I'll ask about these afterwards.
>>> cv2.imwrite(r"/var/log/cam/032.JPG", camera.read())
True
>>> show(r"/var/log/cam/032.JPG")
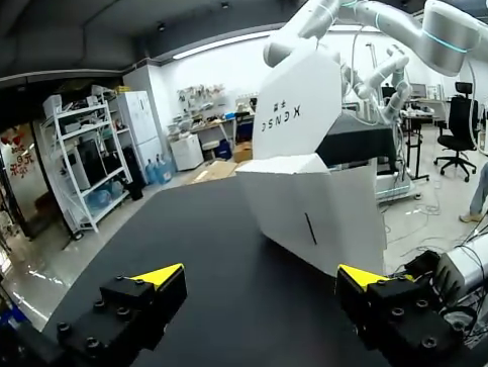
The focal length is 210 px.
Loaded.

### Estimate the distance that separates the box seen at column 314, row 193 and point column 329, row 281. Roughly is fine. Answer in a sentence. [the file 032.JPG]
That's roughly 179 millimetres.

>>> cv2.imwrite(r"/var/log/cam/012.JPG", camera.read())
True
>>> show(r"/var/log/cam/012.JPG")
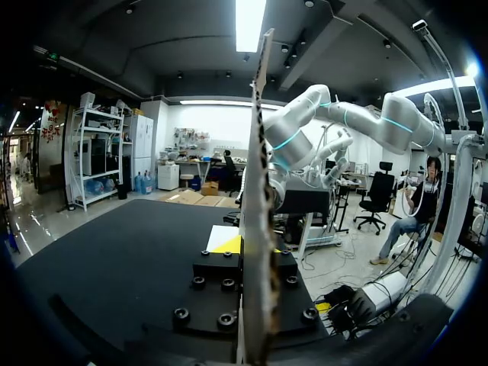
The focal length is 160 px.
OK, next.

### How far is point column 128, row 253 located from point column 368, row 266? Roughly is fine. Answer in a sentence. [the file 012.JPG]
The distance is about 2005 millimetres.

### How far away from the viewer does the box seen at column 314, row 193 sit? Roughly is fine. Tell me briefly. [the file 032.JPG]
About 200 millimetres.

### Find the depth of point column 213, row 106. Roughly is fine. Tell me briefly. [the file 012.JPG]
Roughly 4726 millimetres from the viewpoint.

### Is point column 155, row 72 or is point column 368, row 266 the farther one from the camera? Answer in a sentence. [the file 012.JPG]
That's point column 155, row 72.

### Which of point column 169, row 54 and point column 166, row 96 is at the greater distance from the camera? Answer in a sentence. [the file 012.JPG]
Point column 166, row 96 is further.

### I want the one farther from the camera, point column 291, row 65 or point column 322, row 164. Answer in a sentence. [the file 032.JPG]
Point column 291, row 65, it's more distant.

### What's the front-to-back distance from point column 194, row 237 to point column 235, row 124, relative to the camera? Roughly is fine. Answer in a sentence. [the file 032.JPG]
Point column 235, row 124 is farther by 3850 millimetres.

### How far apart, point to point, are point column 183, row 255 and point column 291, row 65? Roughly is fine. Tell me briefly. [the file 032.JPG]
About 423 millimetres, straight-line.

